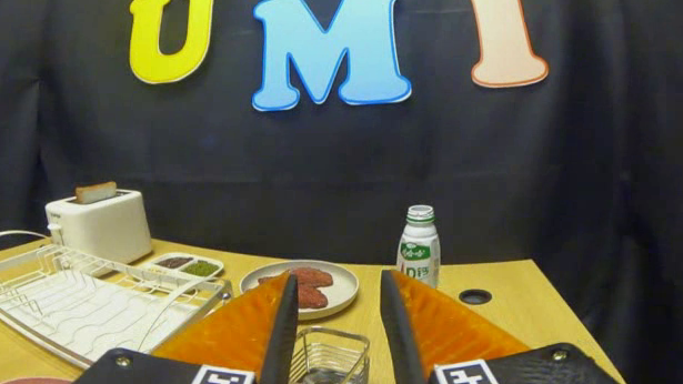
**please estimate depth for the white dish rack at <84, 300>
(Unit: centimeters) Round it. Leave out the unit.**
47

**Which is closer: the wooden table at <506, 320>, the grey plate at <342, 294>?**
wooden table

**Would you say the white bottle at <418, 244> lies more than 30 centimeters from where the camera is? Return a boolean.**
true

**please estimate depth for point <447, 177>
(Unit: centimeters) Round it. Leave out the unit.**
69

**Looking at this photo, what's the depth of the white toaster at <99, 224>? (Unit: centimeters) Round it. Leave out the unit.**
60

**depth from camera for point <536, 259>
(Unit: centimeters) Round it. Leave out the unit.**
69

